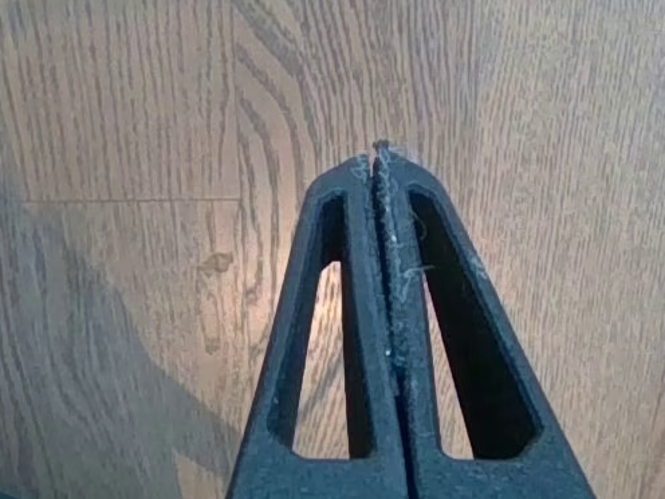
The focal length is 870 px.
In this picture, how far from the camera is the floor @ (650, 3) (cm)? -> I'd say 42.3cm.
Using depth, how far is the point at (89, 431) from the floor @ (650, 3) (cm)? -> Roughly 40.3cm in a straight line.
Would the point at (455, 67) be more than 30cm from the camera in this shot? Answer yes or no. -> yes
How far is the point at (640, 102) to the point at (630, 326) (cm)? -> Approximately 13.1cm.
For the point at (18, 407) and the point at (640, 102), which is farther from the camera? -> The point at (18, 407) lies farther out.
Along the viewing direction, how far away is the point at (39, 216) (cm)? -> Roughly 47.5cm.
At what distance from the camera does the point at (630, 326) appear (cm)? -> Approximately 49.8cm.
Is the point at (309, 19) less than 99cm away from where the picture was taken? Answer yes or no. -> yes
